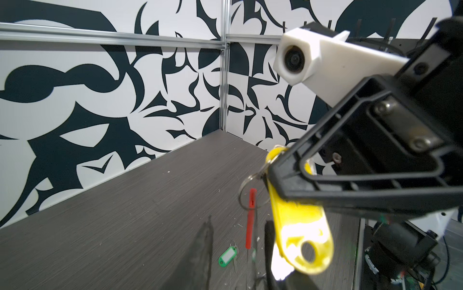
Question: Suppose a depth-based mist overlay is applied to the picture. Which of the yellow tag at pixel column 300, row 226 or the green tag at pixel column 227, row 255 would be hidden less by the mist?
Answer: the yellow tag

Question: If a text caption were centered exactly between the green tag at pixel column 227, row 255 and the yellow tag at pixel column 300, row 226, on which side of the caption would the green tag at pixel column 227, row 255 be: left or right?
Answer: left

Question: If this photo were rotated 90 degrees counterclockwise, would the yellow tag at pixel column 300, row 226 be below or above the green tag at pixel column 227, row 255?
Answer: above

